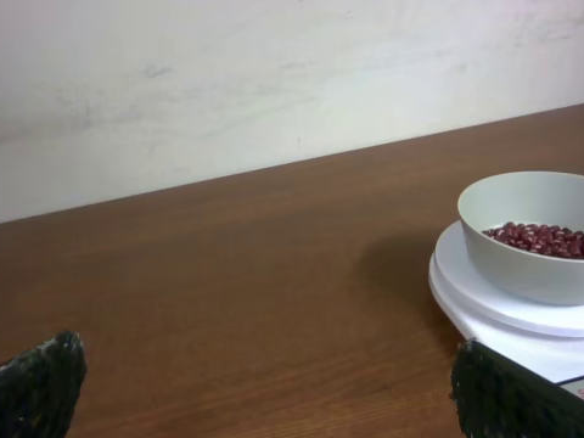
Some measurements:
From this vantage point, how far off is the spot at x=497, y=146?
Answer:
58.3 cm
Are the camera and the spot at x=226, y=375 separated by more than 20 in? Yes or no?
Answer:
no
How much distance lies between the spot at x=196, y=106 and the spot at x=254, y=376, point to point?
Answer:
40.6 cm
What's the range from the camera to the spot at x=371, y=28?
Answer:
56.5 cm
